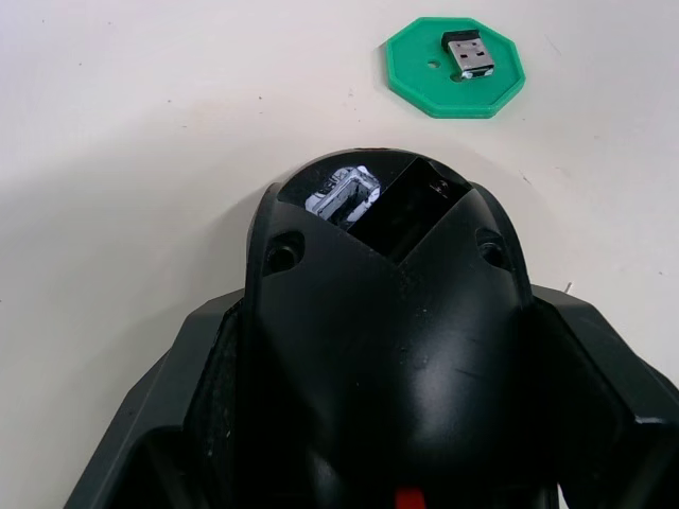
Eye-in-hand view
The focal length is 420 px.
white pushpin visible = False
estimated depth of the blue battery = Blue battery not visible
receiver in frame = True
